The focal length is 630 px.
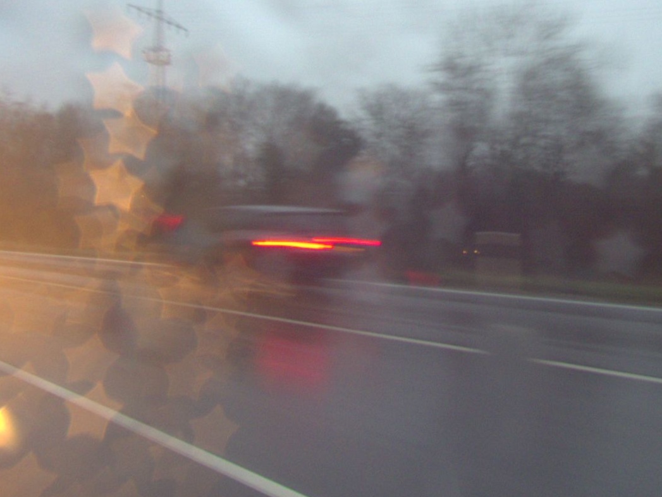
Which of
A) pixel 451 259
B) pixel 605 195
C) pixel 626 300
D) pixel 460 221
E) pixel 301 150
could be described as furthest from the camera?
pixel 301 150

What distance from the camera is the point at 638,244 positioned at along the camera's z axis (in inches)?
616

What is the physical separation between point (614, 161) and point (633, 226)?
184 inches

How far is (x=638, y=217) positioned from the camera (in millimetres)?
15649

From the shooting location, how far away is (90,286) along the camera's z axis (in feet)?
42.5

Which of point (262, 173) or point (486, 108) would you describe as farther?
point (262, 173)

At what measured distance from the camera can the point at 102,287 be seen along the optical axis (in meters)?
12.9

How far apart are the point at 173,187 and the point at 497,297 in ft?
74.5

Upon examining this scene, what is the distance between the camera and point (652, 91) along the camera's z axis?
81.3ft

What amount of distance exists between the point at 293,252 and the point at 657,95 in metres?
21.4

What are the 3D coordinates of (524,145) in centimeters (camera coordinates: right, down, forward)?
(799, -411, 2509)

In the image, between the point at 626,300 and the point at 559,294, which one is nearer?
the point at 559,294

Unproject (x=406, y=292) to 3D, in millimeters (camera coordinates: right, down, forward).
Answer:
(1285, 716, 10487)

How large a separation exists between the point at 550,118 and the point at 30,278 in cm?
2238

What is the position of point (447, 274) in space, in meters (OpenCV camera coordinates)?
(2.50, 0.53, 13.23)

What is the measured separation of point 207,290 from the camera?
11764 mm

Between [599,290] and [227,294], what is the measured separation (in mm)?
6483

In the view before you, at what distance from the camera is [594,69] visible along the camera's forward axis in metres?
20.3

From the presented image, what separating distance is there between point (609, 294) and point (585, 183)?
1009 centimetres

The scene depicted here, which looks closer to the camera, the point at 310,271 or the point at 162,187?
the point at 310,271

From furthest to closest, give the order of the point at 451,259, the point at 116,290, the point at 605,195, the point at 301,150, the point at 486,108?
the point at 301,150 → the point at 486,108 → the point at 605,195 → the point at 451,259 → the point at 116,290

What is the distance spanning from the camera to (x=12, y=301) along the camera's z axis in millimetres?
11014

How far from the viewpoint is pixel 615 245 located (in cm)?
1568
